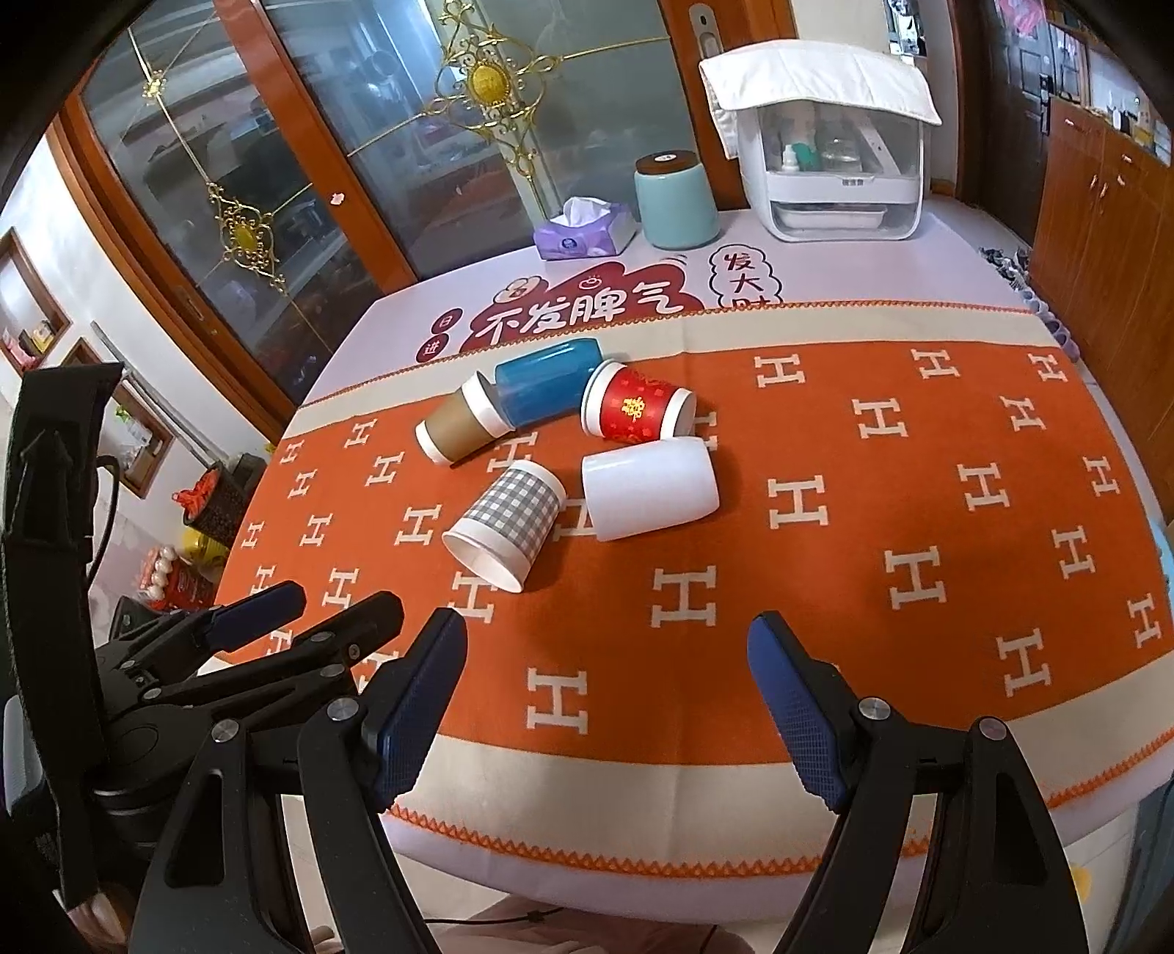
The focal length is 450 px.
is the white cup at (x=658, y=485) thinner than 15 cm across
(Y/N)
=> Y
Please estimate the real-world length of the white cup at (x=658, y=485), taking its longest visible dimension. Round it. Use a full sentence.
=> The object referred to as the white cup at (x=658, y=485) is roughly 9 cm long.
Distance between the white cup at (x=658, y=485) and the purple tissue pack at (x=593, y=227) please
Round it. Use a full sentence.
=> The distance separating the white cup at (x=658, y=485) and the purple tissue pack at (x=593, y=227) is roughly 51 cm.
Of the purple tissue pack and the blue cup at (x=540, y=385), which one is farther from the camera? Use a full sentence.
=> Of the blue cup at (x=540, y=385) and the purple tissue pack, the more distant from the viewpoint is the purple tissue pack.
